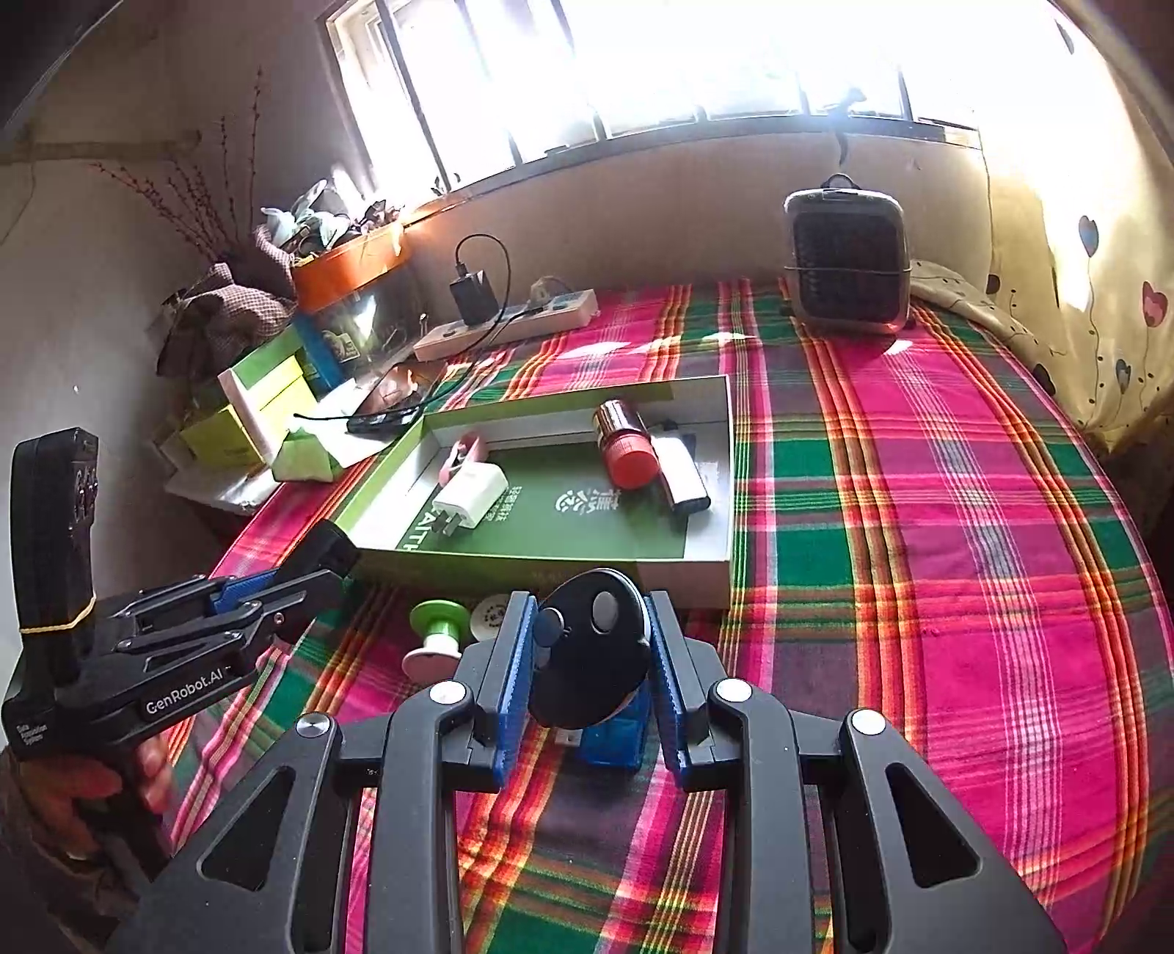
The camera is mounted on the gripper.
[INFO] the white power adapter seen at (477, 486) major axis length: 5.6 cm
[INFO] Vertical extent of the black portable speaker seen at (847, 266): 12.5 cm
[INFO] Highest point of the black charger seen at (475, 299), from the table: 9.0 cm
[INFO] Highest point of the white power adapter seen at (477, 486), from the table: 2.4 cm
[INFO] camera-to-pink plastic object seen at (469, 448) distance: 33.5 cm
